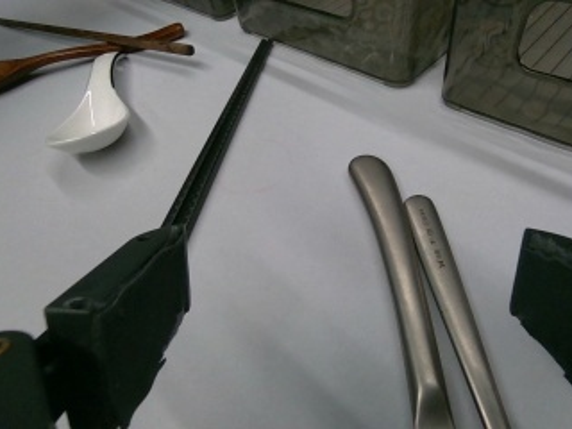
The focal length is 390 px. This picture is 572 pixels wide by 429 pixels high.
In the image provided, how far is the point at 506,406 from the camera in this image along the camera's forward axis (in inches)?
4.30

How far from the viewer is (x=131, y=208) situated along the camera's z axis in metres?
0.192

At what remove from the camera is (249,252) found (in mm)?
162

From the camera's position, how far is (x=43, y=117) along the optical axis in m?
0.261

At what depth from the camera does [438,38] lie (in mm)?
214

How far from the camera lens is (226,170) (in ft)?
0.648

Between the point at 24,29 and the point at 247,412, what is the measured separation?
1.314ft

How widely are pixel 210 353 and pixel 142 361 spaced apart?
70mm

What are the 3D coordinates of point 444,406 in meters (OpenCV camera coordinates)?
(0.046, 0.056, 0.109)

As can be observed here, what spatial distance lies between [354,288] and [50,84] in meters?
0.271

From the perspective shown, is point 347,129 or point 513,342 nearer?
point 513,342

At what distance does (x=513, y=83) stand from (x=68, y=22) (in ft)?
1.221

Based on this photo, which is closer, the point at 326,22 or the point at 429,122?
the point at 429,122

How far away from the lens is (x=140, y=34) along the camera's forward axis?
319mm

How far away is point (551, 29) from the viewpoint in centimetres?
22.9

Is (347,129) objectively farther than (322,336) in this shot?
Yes

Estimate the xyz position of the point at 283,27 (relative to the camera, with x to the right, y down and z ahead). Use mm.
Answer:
(-1, -123, 256)

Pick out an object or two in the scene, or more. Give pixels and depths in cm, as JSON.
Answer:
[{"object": "black chopstick", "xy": [218, 134], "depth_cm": 21.2}, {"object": "white ceramic spoon", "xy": [97, 111], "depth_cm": 23.2}, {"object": "wooden spoon", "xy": [13, 72], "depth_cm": 28.4}]
